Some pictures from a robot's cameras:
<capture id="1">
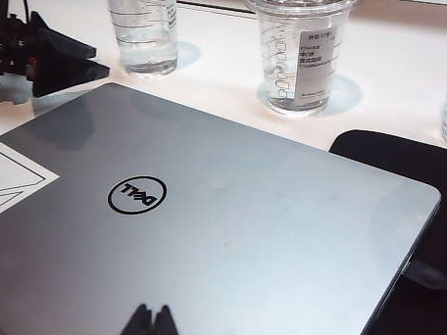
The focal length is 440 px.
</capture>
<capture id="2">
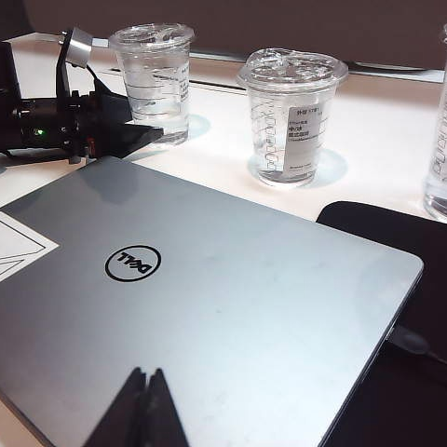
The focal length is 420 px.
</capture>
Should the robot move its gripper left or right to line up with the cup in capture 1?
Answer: right
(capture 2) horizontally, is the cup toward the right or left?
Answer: left
